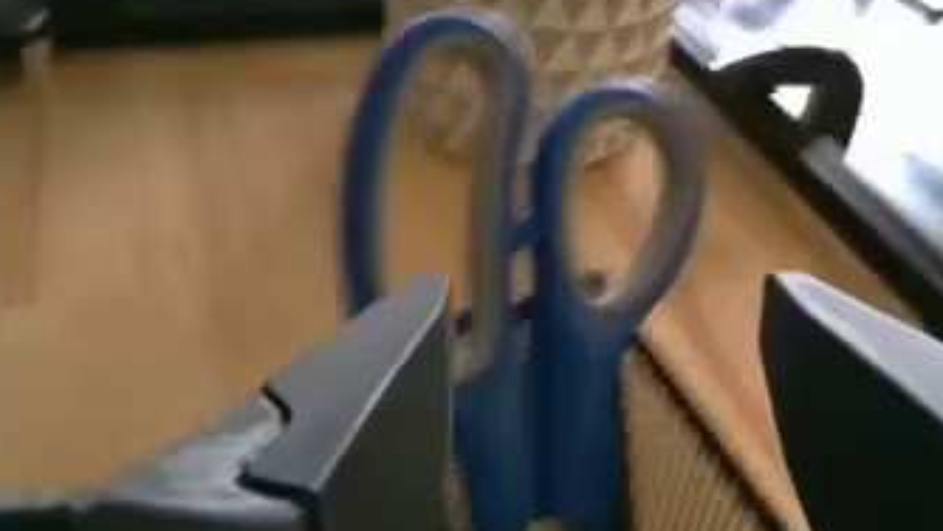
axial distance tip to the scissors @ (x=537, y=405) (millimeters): 42
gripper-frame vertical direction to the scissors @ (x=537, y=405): down
